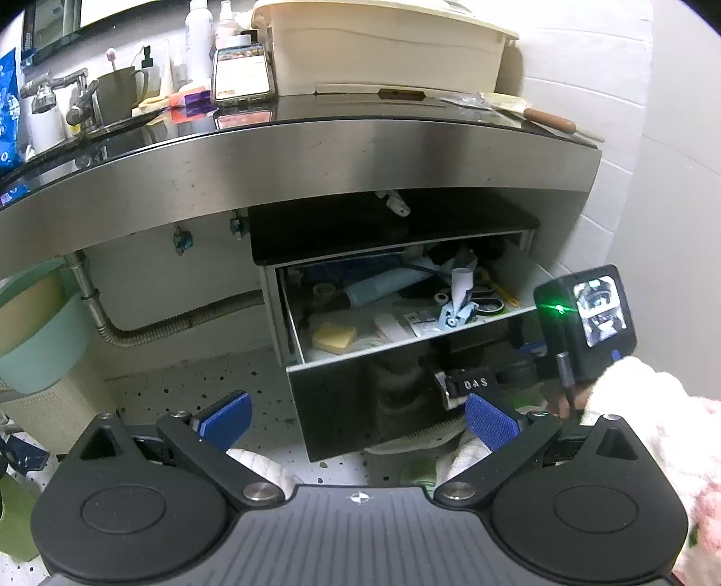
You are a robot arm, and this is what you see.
Determine whether the spot at pixel (135,185) or the spot at pixel (364,84) is closer to the camera. Answer: spot at pixel (135,185)
depth of the spot at pixel (220,191)
(Unit: centimeters) Leave out the unit. Answer: 25.1
What's the distance to the spot at pixel (217,222) from the camera position (centimeters)? Leave out the unit. Answer: 76.4
Find the real distance, not the image one, between the spot at pixel (220,191) and the spot at pixel (217,222). (Unit: centimeters) Leave out the unit. Answer: 58.0
Say the depth of the spot at pixel (513,167). (Unit: centimeters) Leave out the unit. Answer: 33.0
What depth would a depth sensor at the camera report for the spot at pixel (534,88) (centimeters)? Leave out the unit. Answer: 42.2
How far is the spot at pixel (399,86) from me, looking through this camera (centimeters)? Leave out the unit. Answer: 42.4
